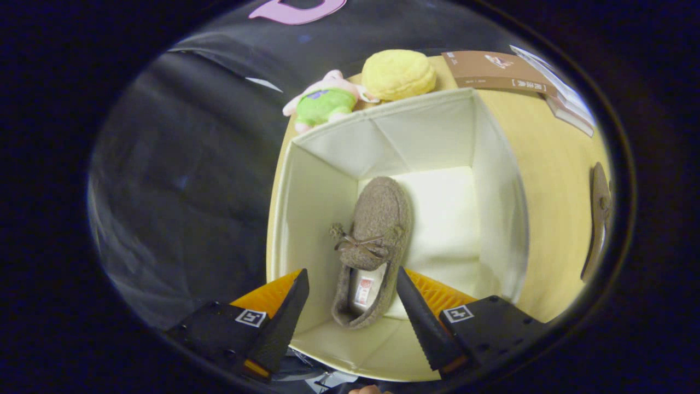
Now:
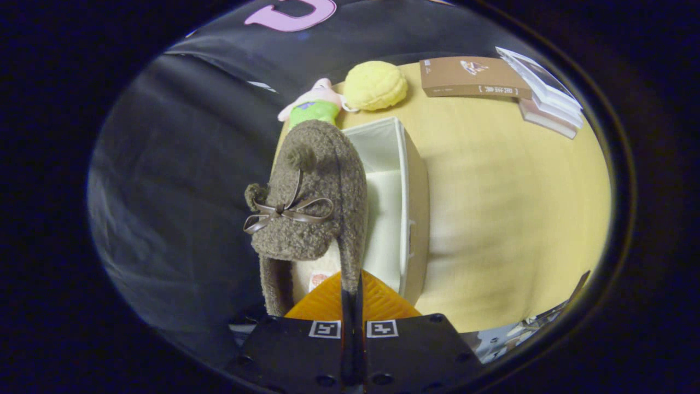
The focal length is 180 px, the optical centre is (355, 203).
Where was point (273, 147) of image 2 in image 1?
[275, 148]
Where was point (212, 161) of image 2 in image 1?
[206, 162]
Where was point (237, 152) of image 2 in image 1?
[234, 153]
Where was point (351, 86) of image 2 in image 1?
[373, 72]
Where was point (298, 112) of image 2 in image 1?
[308, 103]
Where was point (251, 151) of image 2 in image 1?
[250, 152]
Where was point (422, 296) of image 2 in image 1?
hidden
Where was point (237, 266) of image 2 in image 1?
[236, 283]
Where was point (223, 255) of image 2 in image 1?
[220, 270]
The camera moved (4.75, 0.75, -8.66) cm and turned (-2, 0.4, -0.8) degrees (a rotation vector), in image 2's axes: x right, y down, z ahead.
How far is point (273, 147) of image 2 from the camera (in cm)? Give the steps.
Match in image 1: (275, 148)
Lens distortion: too large to triangulate
Estimated depth ≈ 76.6 cm
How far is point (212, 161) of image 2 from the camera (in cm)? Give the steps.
Match in image 1: (206, 162)
Lens distortion: too large to triangulate
Estimated depth ≈ 51.7 cm
